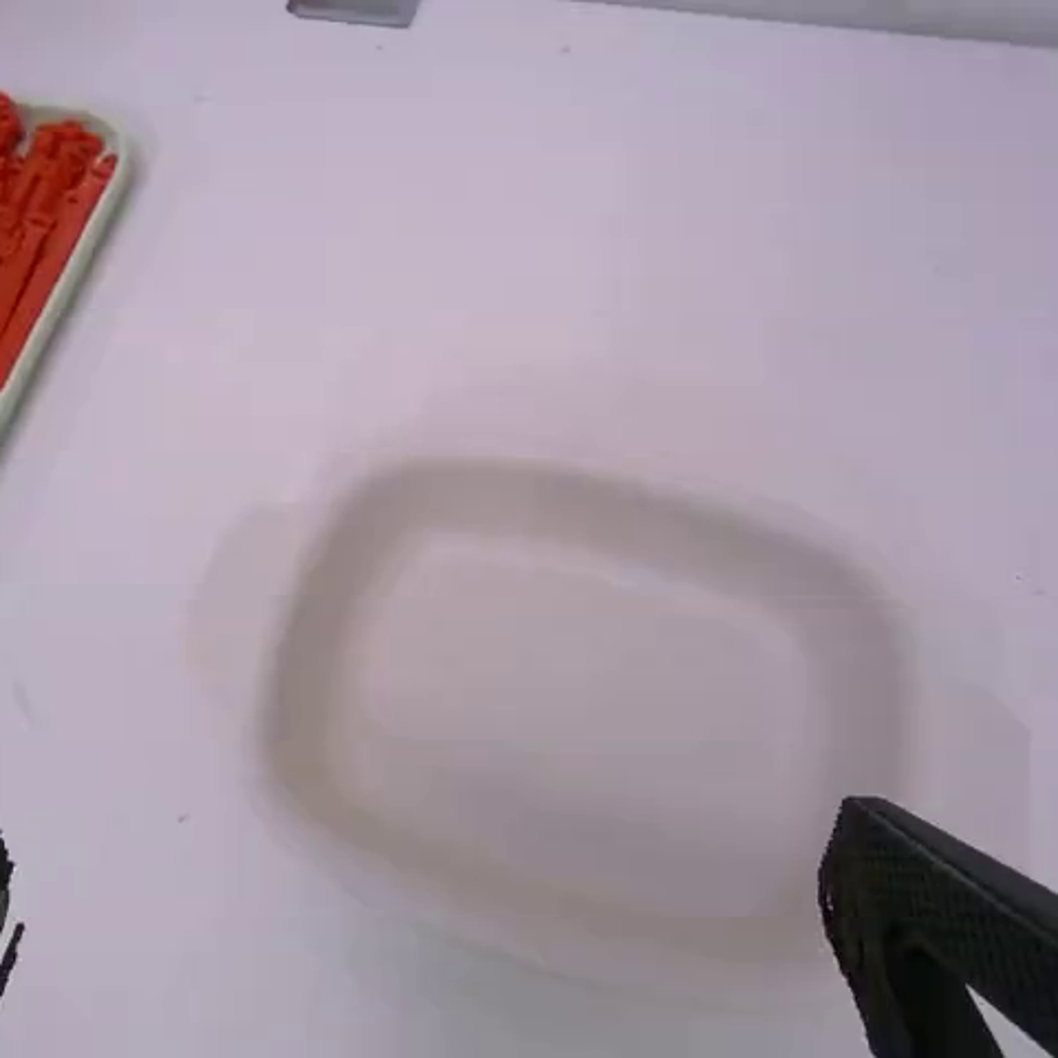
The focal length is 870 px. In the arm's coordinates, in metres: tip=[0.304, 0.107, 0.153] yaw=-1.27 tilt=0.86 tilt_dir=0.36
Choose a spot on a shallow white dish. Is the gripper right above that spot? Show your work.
Shallow white dish: at (587, 686)
Going straight down, the gripper lands at: (464, 891)
Gap right in the picture ~ 0.043 m
Gap up in the picture ~ 0.063 m
Picture right, in the arm's axes = (cos(yaw), sin(yaw)) = (cos(-1.27), sin(-1.27)) = (0.296, -0.955)
Picture up, in the arm's axes = (-sin(yaw), cos(yaw)) = (0.955, 0.296)
Move = gap right * picture right + gap up * picture up = 0.043 * (0.296, -0.955) + 0.063 * (0.955, 0.296) = (0.073, -0.022) m
New position = tip + move = (0.304, 0.107) + (0.073, -0.022) = (0.377, 0.085) m
Length of the move = sqrt(0.073**2 + (-0.022)**2) = 0.076 m
Lined up (within 0.02 m)? 0.076 >= 0.02, so no
